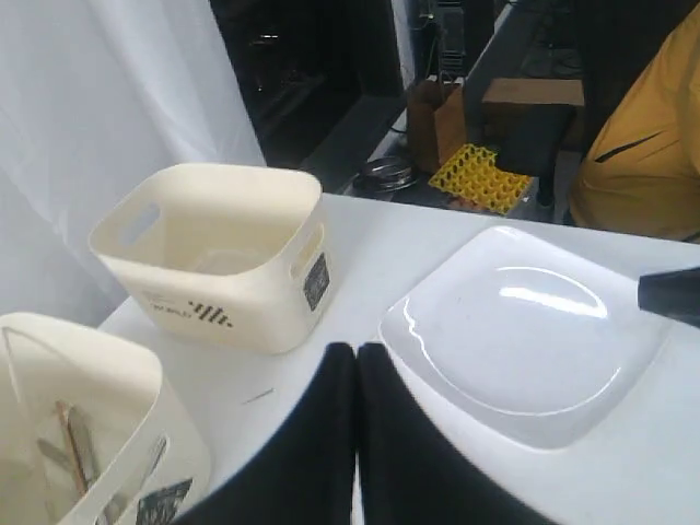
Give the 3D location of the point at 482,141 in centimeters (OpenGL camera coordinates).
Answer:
(57.6, 41.5, -232.0)

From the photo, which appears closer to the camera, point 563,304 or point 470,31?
point 563,304

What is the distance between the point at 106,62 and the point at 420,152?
145.2 centimetres

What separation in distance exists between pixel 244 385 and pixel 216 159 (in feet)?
1.53

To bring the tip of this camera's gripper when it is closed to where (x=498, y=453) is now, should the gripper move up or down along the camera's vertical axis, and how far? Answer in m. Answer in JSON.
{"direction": "down", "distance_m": 0.160}

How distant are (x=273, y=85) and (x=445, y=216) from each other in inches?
84.18

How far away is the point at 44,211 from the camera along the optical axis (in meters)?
0.68

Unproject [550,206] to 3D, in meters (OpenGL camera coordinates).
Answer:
(0.430, 0.068, -1.153)

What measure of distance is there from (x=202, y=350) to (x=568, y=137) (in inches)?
35.39

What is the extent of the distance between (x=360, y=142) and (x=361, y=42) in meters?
0.48

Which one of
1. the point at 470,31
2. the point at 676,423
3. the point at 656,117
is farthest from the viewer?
the point at 470,31

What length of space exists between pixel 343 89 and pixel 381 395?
263.9 cm

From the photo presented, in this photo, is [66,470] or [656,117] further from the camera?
[656,117]

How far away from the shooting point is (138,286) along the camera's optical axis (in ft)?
1.96

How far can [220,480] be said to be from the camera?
20.30 inches

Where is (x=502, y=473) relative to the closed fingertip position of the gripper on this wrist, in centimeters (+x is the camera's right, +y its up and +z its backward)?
(13.1, -17.1, -34.9)

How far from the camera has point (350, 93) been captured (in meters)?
2.62

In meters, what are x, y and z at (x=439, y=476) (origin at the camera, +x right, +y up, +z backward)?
(0.011, -0.030, -0.069)

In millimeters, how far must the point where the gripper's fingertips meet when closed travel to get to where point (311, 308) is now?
494

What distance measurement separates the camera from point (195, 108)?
872mm

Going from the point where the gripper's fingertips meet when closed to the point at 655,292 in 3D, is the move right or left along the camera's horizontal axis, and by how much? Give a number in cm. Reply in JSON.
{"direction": "right", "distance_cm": 19.5}

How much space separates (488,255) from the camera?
65.7 centimetres

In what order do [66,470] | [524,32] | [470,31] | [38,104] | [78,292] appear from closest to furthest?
[66,470]
[38,104]
[78,292]
[470,31]
[524,32]

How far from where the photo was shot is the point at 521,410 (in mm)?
507

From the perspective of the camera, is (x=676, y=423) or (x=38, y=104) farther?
(x=38, y=104)

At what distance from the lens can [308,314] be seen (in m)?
0.61

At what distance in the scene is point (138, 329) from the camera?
0.70 m
